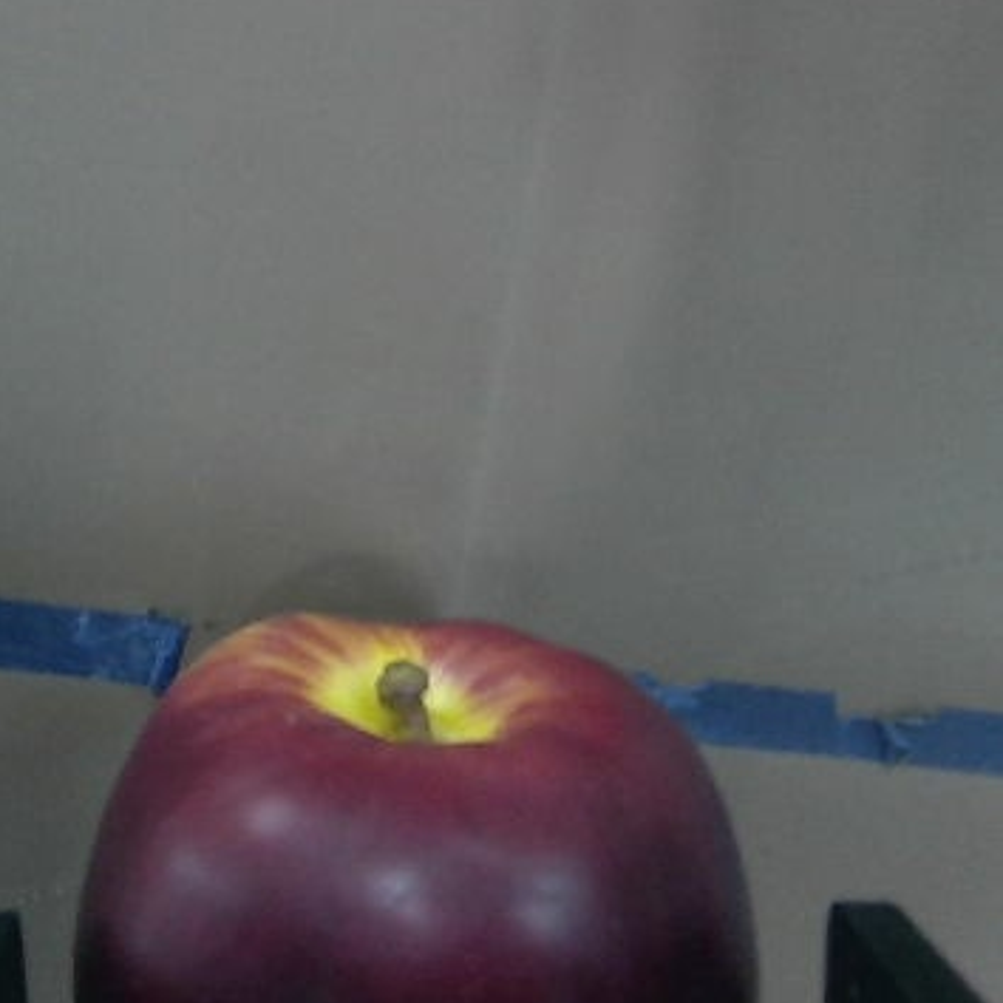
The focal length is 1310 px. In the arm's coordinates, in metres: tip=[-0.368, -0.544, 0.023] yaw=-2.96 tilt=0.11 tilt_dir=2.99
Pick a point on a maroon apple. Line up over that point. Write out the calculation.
Maroon apple: pixel (415, 882)
Going straight down, the gripper lands at: (380, 832)
Error right in the image ~ -0.006 m, ignoring height (the point only appears right of the landing spot because of the viewpoint)
Error up in the image ~ 0.024 m, ignoring height (the point only appears below the landing spot because of the viewpoint)
Image right, in the arm's axes = (cos(yaw), sin(yaw)) = (cos(-2.96), sin(-2.96)) = (-0.984, -0.181)
Image up, in the arm's axes = (-sin(yaw), cos(yaw)) = (0.181, -0.984)
Move = error right * image right + error up * image up = -0.006 * (-0.984, -0.181) + 0.024 * (0.181, -0.984) = (0.010, -0.023) m
New position = tip + move = (-0.368, -0.544) + (0.010, -0.023) = (-0.358, -0.567) m
Length of the move = sqrt(0.010**2 + (-0.023)**2) = 0.025 m
Lined up already (within 0.02 m)? 0.025 >= 0.02, so no
